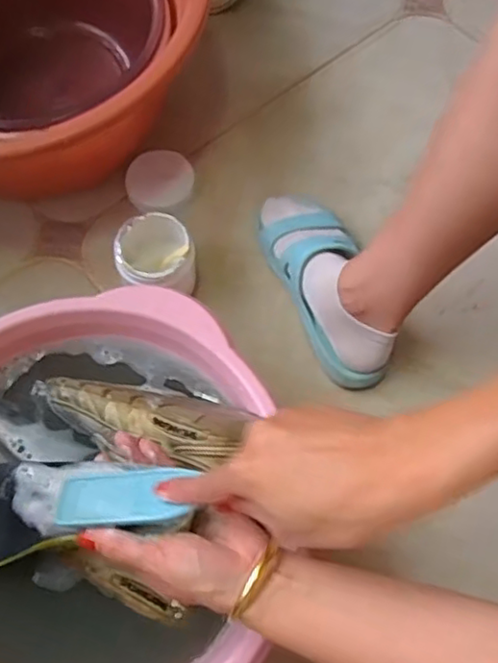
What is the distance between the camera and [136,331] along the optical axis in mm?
584

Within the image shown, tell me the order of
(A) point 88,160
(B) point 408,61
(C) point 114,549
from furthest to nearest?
(B) point 408,61, (A) point 88,160, (C) point 114,549

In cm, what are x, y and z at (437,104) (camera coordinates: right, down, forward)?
(23.5, -28.8, 83.5)

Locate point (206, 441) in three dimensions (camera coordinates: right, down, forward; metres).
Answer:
(-0.033, 0.082, 0.472)

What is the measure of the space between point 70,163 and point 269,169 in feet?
0.824

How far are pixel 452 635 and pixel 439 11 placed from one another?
32.99 inches

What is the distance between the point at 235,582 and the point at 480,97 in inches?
13.48

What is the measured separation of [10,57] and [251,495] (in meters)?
0.765

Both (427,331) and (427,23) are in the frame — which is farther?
(427,23)

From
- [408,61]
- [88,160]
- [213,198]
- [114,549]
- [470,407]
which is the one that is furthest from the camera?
[408,61]

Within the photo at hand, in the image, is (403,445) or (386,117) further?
(386,117)

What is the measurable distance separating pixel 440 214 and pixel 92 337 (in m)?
0.324

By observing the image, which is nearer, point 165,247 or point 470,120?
point 470,120

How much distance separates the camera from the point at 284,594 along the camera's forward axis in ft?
1.265

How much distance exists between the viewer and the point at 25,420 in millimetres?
573

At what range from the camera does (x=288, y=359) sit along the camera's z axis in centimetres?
71.3

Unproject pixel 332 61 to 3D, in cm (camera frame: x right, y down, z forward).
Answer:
(11.0, -36.7, 88.1)

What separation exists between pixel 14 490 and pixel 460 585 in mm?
433

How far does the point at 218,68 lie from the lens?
831 mm

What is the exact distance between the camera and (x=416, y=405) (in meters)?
0.694

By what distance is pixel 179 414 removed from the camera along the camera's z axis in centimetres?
48.4

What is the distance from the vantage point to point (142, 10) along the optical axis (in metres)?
0.834

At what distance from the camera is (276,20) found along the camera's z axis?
0.886m
